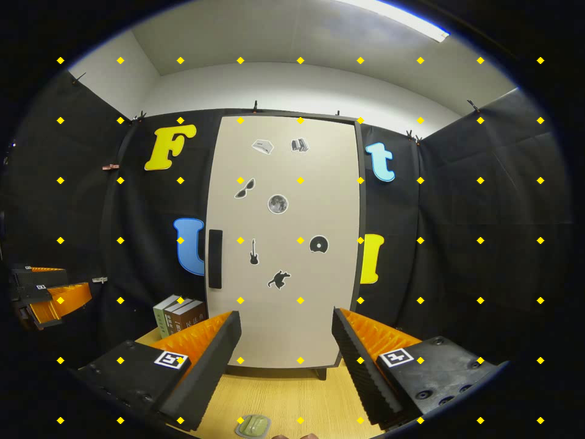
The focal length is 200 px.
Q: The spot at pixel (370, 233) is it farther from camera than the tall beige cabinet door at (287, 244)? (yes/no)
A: Yes.
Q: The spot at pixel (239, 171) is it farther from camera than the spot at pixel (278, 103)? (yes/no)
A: No.
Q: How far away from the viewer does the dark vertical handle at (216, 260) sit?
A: I'd say 38.6 centimetres.
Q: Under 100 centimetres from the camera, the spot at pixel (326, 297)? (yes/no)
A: Yes.
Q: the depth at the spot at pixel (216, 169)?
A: It's 40.4 centimetres away.
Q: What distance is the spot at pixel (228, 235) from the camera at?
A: Maybe 40.0 centimetres.
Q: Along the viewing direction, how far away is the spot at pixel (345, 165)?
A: Approximately 45.1 centimetres.
